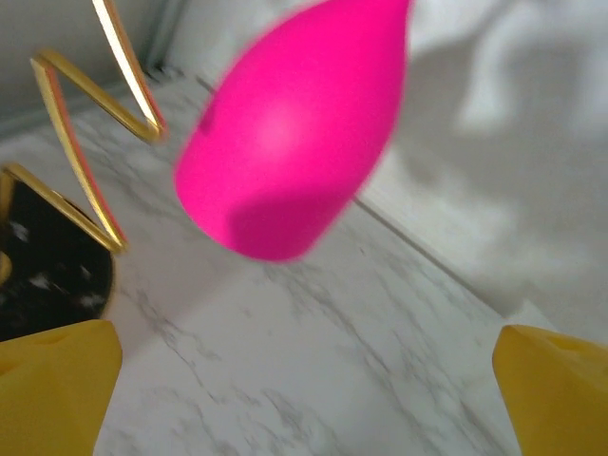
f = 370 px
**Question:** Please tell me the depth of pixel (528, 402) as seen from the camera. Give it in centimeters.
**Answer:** ~8.4 centimeters

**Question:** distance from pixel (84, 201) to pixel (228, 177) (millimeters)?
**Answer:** ~208 millimeters

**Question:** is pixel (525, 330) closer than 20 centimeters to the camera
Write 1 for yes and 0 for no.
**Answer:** 1

